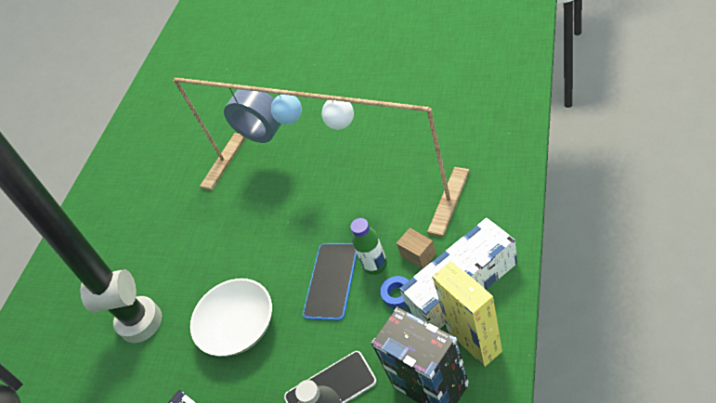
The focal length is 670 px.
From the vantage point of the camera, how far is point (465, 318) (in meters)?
0.964

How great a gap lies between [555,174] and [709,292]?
57.4 centimetres

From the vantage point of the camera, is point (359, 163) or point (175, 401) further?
point (359, 163)

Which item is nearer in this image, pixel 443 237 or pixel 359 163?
pixel 443 237

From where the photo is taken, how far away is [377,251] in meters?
1.166

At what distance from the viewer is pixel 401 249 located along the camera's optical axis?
46.96 inches

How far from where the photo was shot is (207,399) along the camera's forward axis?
113.4 cm

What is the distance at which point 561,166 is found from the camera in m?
2.149

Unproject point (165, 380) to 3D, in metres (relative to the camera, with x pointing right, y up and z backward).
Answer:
(-0.341, -0.317, -1.178)

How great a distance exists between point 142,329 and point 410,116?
69.3 cm

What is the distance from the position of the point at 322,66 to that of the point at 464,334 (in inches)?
32.89

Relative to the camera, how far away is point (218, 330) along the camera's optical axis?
1211mm

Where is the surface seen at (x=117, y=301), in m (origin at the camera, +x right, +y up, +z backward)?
(-0.415, -0.172, -1.148)

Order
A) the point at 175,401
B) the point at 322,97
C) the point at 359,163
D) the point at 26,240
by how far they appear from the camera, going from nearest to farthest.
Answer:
the point at 175,401 < the point at 322,97 < the point at 359,163 < the point at 26,240

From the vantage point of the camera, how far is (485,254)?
1.094m

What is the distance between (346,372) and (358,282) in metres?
0.177

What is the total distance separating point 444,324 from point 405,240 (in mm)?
167

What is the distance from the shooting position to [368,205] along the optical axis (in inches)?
51.74

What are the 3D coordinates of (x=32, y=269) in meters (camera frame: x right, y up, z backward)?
(-0.702, -0.147, -1.431)

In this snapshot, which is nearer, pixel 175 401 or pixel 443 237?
pixel 175 401

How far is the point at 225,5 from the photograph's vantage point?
1901 millimetres

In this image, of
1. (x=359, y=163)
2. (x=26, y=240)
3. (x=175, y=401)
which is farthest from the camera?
(x=26, y=240)

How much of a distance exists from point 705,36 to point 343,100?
5.816ft
